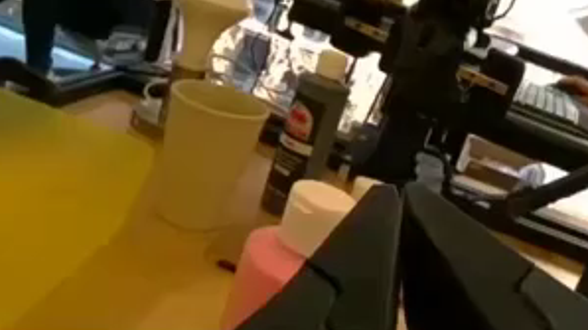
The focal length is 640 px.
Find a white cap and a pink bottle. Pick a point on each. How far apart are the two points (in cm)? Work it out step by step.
White cap: pixel (318, 204), depth ≈ 24.9 cm
Pink bottle: pixel (283, 244), depth ≈ 25.3 cm
Offset across the image ≈ 2.2 cm
Depth offset = 25.3 - 24.9 = 0.4 cm
Straight-line distance = sqrt(offset across the image^2 + depth offset^2) = sqrt(2.2^2 + 0.4^2) = 2.2 cm
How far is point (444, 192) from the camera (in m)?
0.78
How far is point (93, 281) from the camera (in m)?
0.43
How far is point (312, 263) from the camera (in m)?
0.08
